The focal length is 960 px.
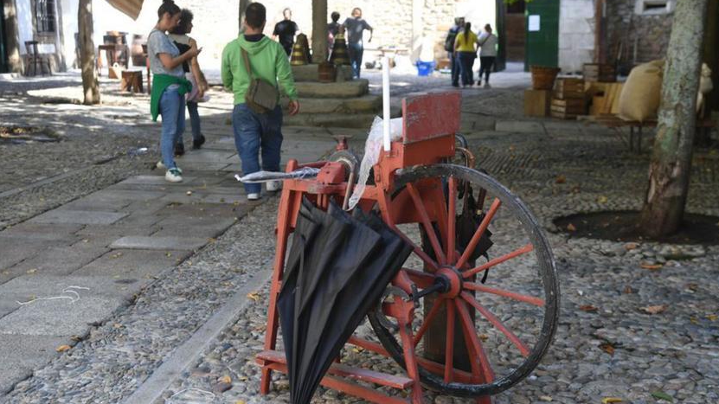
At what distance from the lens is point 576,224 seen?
6916 millimetres

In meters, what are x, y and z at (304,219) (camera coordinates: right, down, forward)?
(-0.19, 0.06, 3.42)

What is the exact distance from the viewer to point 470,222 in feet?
12.0

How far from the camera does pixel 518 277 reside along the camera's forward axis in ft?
17.9

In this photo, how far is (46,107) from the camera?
15.6 m

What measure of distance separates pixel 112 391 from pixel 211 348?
0.56 m

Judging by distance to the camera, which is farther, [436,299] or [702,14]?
[702,14]

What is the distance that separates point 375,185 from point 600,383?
49.0 inches

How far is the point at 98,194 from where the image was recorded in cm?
811

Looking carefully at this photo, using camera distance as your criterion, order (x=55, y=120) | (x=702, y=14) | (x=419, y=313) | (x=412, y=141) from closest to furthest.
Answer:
1. (x=412, y=141)
2. (x=419, y=313)
3. (x=702, y=14)
4. (x=55, y=120)

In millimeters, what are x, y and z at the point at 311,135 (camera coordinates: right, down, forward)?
(-616, -863, 12380)

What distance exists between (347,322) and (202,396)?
32.1 inches

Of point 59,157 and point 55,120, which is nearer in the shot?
point 59,157

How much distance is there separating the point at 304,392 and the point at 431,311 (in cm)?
66

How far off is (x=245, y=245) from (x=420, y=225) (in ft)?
8.96

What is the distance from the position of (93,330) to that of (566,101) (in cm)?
1064

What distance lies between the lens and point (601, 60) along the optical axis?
25.5m

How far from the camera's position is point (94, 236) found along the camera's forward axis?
6.54 meters

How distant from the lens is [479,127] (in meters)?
13.5

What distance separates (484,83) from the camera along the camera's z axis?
23344 millimetres

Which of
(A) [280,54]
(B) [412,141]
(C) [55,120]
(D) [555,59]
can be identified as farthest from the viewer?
(D) [555,59]

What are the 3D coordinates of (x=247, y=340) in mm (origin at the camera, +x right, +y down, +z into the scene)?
(-512, 630, 4354)

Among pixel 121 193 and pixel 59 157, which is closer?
pixel 121 193
